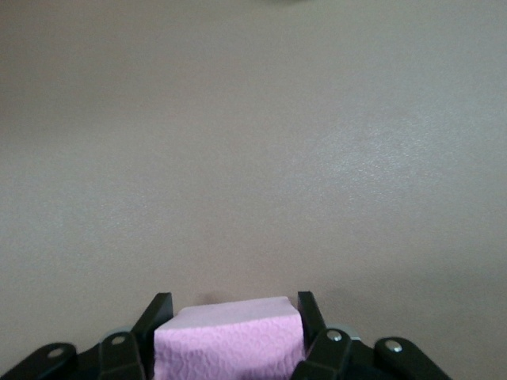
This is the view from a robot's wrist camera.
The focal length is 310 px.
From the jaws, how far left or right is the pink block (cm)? 0.7 right
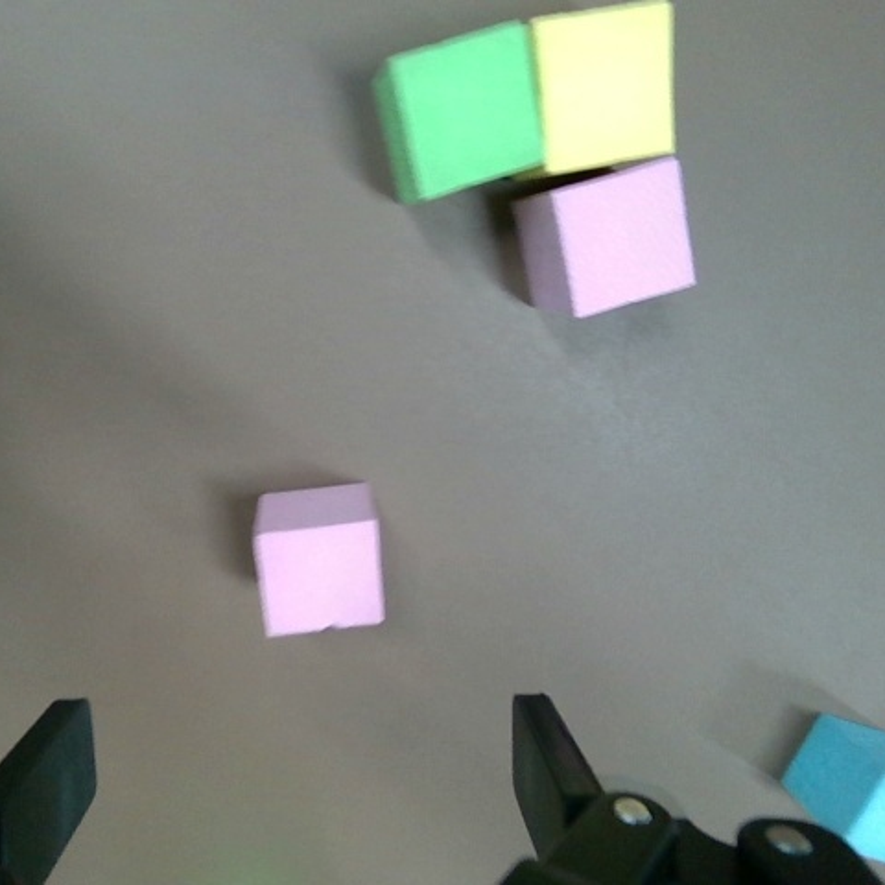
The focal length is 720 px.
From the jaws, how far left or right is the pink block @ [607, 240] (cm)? 13.2 right
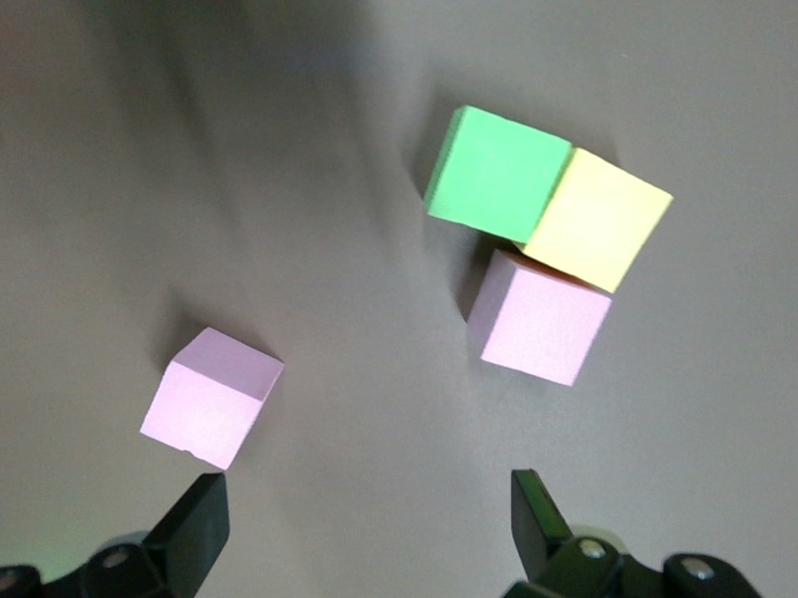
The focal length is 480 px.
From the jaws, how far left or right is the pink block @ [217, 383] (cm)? 10.3 left
